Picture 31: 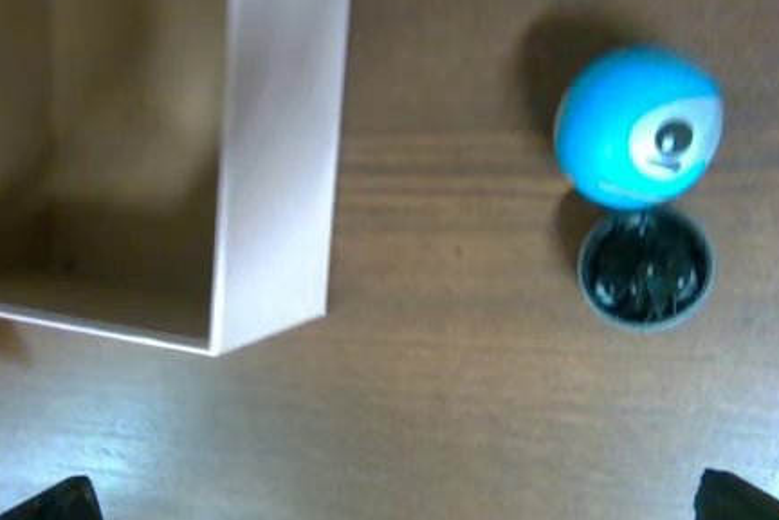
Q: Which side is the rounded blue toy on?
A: right
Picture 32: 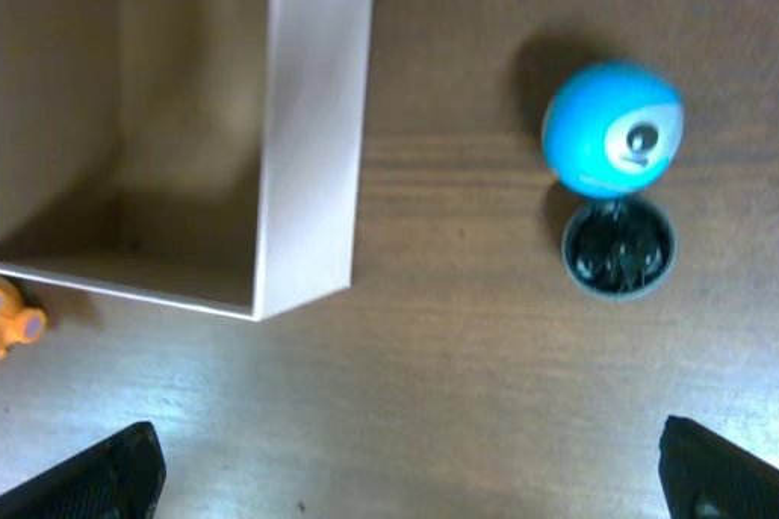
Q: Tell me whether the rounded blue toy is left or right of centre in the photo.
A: right
